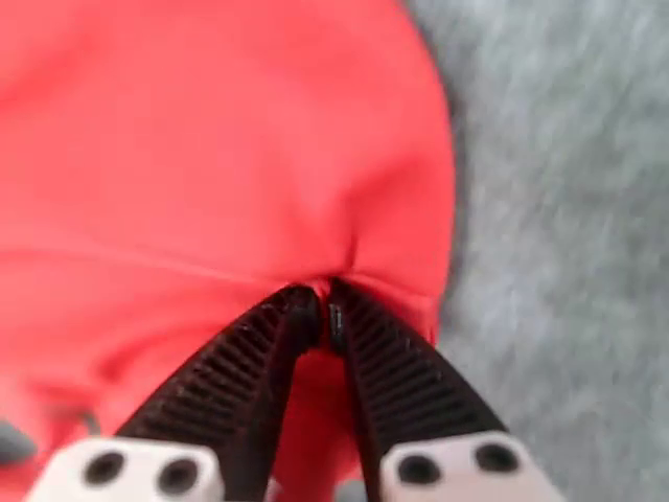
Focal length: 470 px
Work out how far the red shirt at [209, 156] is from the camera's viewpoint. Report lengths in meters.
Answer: 0.115
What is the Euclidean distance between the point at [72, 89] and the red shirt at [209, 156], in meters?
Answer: 0.034
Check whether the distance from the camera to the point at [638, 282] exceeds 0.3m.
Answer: No.
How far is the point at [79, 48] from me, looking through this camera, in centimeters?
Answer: 10.5
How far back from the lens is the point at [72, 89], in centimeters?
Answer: 11.1
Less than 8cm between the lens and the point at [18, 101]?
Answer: No.
